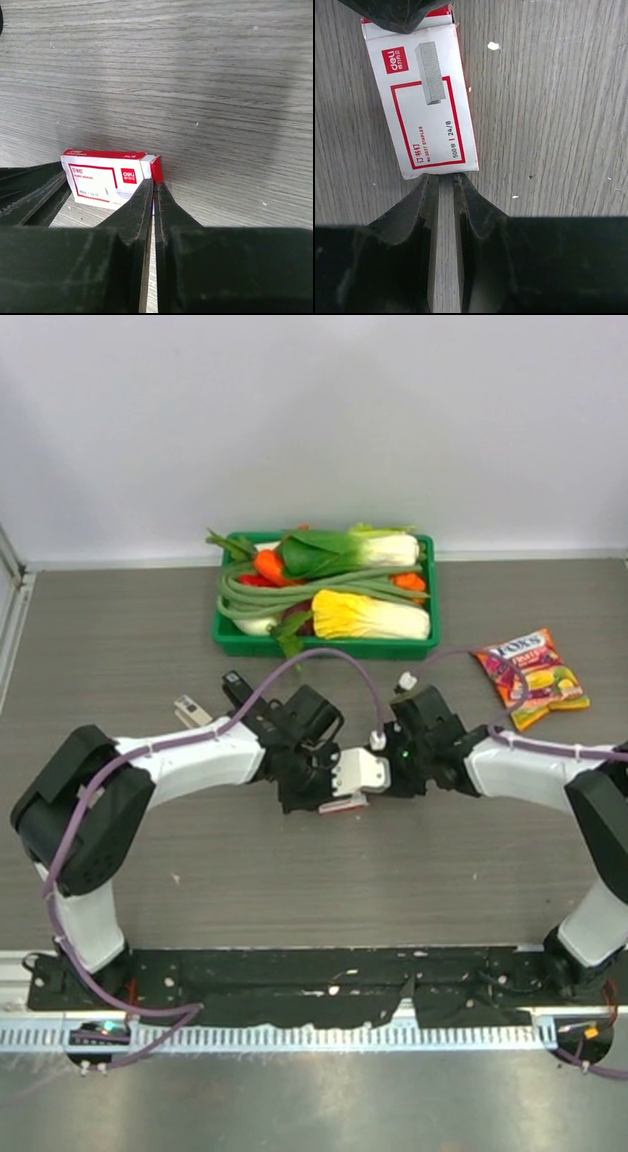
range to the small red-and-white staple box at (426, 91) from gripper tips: 5 centimeters
